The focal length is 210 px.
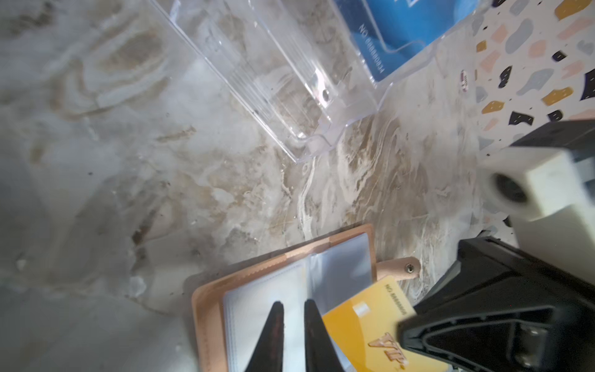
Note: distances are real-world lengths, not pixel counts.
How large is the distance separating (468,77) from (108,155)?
0.619 metres

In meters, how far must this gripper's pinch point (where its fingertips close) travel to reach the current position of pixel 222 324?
0.045

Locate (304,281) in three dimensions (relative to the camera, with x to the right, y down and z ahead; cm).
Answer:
(0.7, 5.6, 14.6)

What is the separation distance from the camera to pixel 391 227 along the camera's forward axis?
9.19 inches

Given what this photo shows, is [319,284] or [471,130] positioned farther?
[471,130]

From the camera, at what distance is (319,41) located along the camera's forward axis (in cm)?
16.7

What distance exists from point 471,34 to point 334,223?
0.595 m

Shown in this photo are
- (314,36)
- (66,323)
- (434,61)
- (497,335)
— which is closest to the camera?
(66,323)

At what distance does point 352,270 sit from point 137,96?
0.180m

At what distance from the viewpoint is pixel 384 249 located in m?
0.224

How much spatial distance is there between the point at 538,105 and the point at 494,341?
612mm

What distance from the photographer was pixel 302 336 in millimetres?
144

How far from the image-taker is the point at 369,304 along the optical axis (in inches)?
5.21

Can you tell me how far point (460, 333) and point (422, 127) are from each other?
0.786 ft

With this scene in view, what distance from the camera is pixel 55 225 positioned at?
0.079 m

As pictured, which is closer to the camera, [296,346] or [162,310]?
[162,310]

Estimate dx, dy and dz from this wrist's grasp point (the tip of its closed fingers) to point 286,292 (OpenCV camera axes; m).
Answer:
(-0.004, 0.009, 0.043)

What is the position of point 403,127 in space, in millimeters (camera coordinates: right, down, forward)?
(135, -77, 256)

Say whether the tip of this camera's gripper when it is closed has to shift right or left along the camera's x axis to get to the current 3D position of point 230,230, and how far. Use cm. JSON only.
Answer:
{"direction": "left", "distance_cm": 3.5}

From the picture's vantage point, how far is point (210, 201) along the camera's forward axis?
11.4 centimetres

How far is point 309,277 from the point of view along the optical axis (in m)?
0.149

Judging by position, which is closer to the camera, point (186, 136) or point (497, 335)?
point (186, 136)

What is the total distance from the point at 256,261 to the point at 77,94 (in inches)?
4.31

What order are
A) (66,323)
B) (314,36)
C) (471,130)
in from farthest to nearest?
1. (471,130)
2. (314,36)
3. (66,323)

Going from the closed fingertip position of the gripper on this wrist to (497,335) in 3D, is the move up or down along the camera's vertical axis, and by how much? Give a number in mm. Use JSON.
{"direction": "down", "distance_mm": 30}

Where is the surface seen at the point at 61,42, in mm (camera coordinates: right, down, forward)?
(-89, -55, 80)

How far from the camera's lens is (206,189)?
0.112 meters
